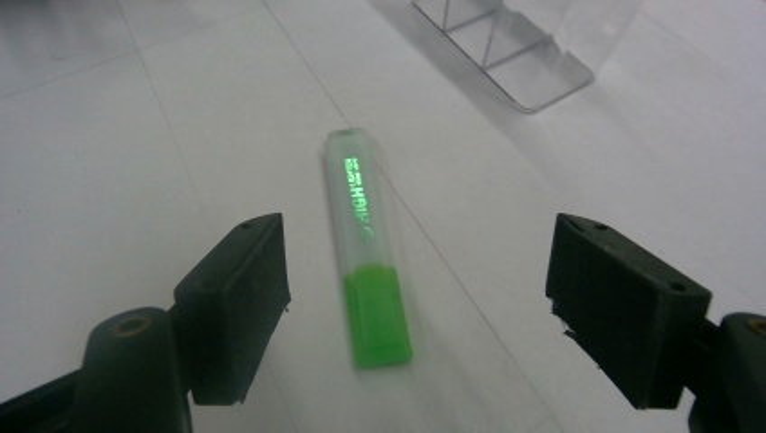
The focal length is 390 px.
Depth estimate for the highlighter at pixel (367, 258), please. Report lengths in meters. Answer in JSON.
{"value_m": 0.175}
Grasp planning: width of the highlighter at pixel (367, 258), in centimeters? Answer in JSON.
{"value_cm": 2.5}
